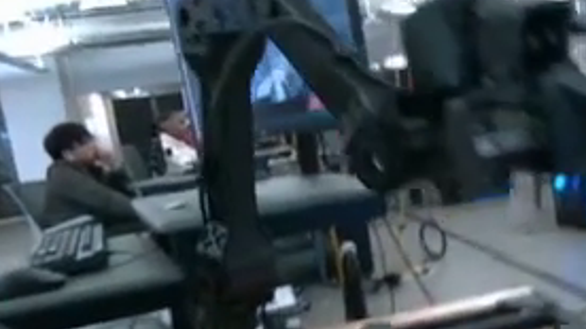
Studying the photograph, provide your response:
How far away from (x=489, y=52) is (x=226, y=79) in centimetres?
30.0

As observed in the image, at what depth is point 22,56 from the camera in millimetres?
5347

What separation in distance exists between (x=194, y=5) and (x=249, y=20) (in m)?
0.060

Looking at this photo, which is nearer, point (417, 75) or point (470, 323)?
point (417, 75)

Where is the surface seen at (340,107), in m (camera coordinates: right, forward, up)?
(0.040, 0.559, 0.045)

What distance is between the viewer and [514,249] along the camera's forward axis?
455.4 centimetres

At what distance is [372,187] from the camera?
52.6cm

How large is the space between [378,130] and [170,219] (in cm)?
71.5

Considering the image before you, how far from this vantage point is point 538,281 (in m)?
3.745

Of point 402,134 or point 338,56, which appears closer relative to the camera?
point 402,134

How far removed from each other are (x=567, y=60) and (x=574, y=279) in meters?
3.606

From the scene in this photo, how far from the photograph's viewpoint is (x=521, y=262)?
13.820 feet

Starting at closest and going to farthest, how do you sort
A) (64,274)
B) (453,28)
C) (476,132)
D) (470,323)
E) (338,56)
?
(476,132)
(453,28)
(338,56)
(470,323)
(64,274)

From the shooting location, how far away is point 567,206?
489.9 centimetres

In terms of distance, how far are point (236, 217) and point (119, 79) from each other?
4.865 metres

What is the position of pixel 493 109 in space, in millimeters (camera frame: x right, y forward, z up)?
(116, 392, 32)

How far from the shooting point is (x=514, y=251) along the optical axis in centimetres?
448.7

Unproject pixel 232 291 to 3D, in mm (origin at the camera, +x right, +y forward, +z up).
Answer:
(-60, 723, -132)

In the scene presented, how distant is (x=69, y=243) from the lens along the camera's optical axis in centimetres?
138.7

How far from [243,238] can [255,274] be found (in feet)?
0.132

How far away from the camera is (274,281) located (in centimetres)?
73.7

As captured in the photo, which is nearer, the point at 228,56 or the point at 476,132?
the point at 476,132

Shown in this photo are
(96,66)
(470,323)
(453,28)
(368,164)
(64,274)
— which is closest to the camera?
(453,28)
